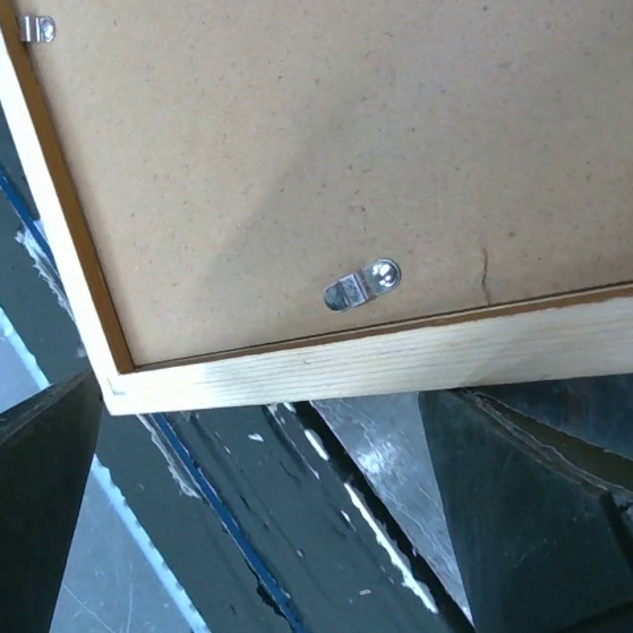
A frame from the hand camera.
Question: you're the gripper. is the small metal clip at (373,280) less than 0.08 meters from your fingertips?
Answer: yes

